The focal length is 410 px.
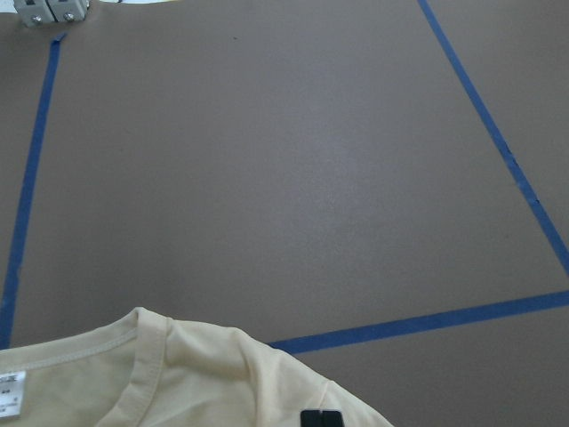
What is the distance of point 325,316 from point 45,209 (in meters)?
0.232

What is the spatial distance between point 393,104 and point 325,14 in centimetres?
14.9

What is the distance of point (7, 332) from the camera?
27.2cm

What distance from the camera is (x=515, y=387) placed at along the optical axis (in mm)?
253

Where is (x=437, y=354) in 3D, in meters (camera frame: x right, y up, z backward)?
(0.098, -0.091, -0.264)

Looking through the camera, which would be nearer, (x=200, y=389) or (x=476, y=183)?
(x=200, y=389)

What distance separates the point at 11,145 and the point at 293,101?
252 millimetres

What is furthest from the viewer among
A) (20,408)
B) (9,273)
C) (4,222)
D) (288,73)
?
(288,73)

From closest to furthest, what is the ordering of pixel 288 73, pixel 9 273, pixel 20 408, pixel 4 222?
1. pixel 20 408
2. pixel 9 273
3. pixel 4 222
4. pixel 288 73

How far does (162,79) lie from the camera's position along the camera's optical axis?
400 millimetres

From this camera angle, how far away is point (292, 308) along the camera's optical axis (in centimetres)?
28.0

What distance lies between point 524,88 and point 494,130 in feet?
0.222

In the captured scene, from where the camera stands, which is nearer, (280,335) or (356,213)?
(280,335)

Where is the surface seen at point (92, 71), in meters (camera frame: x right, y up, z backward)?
(-0.191, 0.139, -0.406)

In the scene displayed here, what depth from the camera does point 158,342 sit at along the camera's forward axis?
0.264 m

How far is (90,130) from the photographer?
1.202 ft

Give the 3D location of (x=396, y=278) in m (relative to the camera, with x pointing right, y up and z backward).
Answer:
(0.079, -0.047, -0.291)

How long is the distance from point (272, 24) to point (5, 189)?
11.94 inches

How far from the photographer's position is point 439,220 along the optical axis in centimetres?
31.7

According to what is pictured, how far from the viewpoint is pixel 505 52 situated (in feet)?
1.376

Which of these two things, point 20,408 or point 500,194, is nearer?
point 20,408

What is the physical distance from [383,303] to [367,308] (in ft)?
0.038

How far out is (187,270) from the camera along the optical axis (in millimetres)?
295
